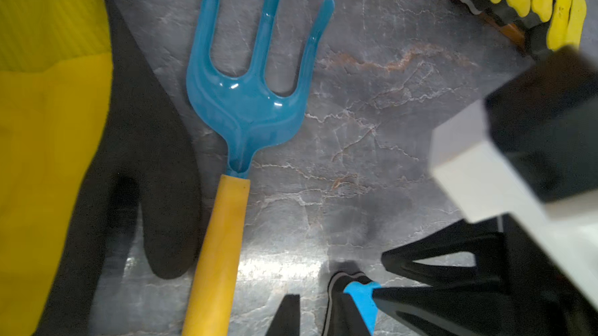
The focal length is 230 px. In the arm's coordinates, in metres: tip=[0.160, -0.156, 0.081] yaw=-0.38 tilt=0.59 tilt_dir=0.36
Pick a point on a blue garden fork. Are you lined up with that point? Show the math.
Blue garden fork: at (246, 109)
Where the gripper would land: (269, 249)
Error right in the picture ≈ -0.014 m
Error up in the picture ≈ 0.087 m
Picture right, in the arm's axes = (cos(yaw), sin(yaw)) = (cos(-0.38), sin(-0.38)) = (0.929, -0.371)
Picture up, in the arm's axes = (-sin(yaw), cos(yaw)) = (0.371, 0.929)
Move = error right × picture right + error up × picture up = -0.014 × (0.929, -0.371) + 0.087 × (0.371, 0.929) = (0.019, 0.086) m
New position = tip + move = (0.160, -0.156) + (0.019, 0.086) = (0.179, -0.070) m
Length of the move = √(0.019² + 0.086²) = 0.088 m
Lined up (within 0.02 m)? 0.088 ≥ 0.02, so no
